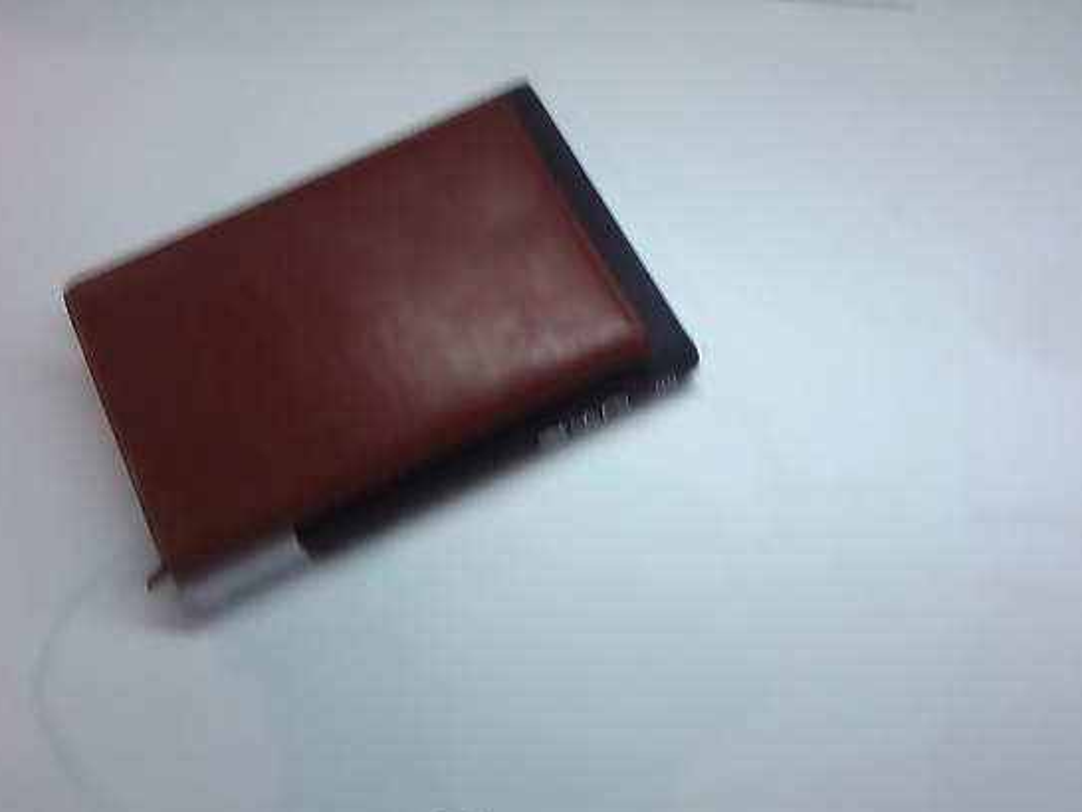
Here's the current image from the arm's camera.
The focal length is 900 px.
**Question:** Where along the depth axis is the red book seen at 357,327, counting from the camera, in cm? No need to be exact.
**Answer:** Roughly 39 centimeters

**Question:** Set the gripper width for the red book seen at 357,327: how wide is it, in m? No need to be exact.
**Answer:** Roughly 0.16 meters

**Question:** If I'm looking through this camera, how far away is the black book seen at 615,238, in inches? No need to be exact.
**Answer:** Roughly 17 inches

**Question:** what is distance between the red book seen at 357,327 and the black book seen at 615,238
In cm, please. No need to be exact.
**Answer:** Roughly 13 centimeters

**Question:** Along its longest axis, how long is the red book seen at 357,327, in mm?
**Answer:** Roughly 242 millimeters

